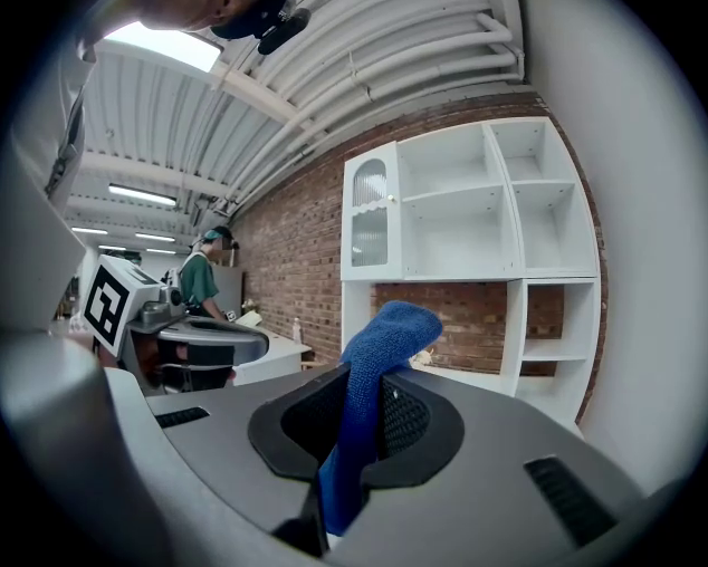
Which one is more in the foreground, the spot at x=495, y=171 or the spot at x=223, y=176?
A: the spot at x=223, y=176
B: the spot at x=495, y=171
=> B
Identify whichever of the spot at x=460, y=315 and the spot at x=235, y=150 lies farther from the camera.
A: the spot at x=235, y=150
B: the spot at x=460, y=315
=> A
the spot at x=260, y=211 further than 4 meters from cam
A: Yes
B: No
=> B
Say the depth of the spot at x=257, y=223.
A: 0.96 meters
B: 2.16 meters
C: 1.44 meters
=> B
distance from camera to the spot at x=516, y=266?
A: 0.28 meters
B: 0.56 meters
C: 0.80 meters
D: 0.40 meters
=> D
Straight-line distance, the spot at x=516, y=266 to the spot at x=460, y=315?
A: 0.40 meters
B: 0.09 meters
C: 0.25 meters
D: 0.15 meters
=> A
